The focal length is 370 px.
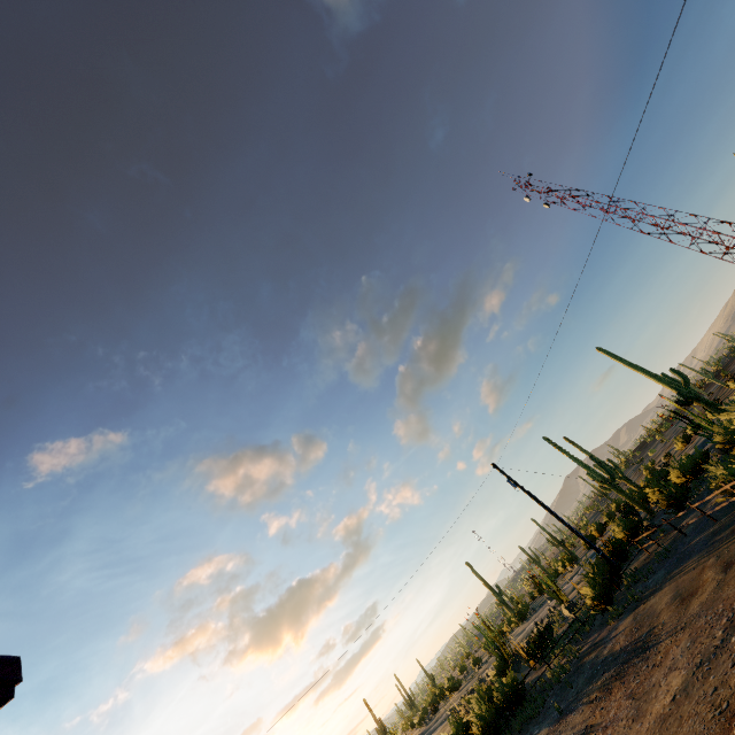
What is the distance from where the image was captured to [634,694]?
9367 mm

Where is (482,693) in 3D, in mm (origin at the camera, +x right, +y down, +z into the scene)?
(7061, 19920, 22484)

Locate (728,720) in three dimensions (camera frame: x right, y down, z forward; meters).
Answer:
(5.66, 5.53, 5.75)

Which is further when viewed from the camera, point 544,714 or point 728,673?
point 544,714

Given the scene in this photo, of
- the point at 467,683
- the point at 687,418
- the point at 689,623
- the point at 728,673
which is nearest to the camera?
the point at 728,673

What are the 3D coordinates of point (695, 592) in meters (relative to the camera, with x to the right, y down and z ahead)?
(10.13, 6.94, 11.35)

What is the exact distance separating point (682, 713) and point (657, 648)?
14.7 feet

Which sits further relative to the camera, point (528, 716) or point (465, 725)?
point (465, 725)

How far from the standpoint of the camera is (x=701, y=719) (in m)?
6.30

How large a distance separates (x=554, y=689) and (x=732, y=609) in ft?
37.0

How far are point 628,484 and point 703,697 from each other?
3646 cm

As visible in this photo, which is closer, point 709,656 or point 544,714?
point 709,656

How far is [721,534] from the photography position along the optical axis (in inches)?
520

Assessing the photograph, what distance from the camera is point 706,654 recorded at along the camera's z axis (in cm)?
782

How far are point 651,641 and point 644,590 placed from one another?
18.5 feet

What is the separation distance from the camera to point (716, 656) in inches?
294

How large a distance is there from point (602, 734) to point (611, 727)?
353 mm

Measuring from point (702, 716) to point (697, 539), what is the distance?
11567mm

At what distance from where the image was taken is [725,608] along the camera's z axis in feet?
28.7

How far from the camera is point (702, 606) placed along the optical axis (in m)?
10.0

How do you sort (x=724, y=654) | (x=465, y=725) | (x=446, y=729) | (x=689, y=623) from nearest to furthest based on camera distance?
(x=724, y=654)
(x=689, y=623)
(x=465, y=725)
(x=446, y=729)

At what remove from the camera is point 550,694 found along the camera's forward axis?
622 inches

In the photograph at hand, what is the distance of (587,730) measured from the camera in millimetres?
10141
